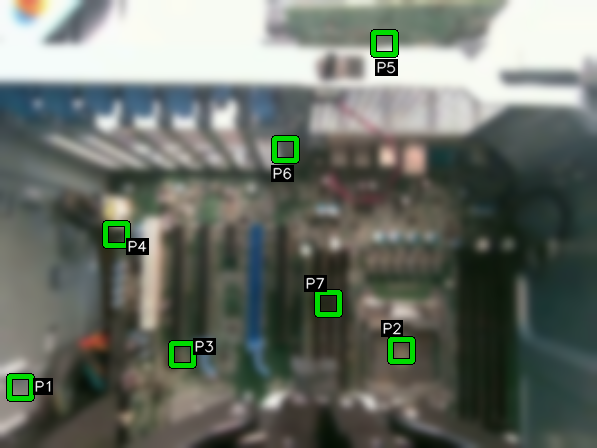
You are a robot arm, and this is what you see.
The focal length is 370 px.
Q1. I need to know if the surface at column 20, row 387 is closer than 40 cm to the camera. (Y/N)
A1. Y

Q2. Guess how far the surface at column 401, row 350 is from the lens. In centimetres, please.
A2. ~28.7 cm

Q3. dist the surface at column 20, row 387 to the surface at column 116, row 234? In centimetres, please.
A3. ~12.4 cm

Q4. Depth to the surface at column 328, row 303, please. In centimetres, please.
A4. ~29.0 cm

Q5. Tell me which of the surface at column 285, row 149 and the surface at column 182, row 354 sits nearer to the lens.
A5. the surface at column 285, row 149

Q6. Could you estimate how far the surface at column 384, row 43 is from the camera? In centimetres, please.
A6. ~29.0 cm

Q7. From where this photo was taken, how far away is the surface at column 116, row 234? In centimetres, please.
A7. ~29.5 cm

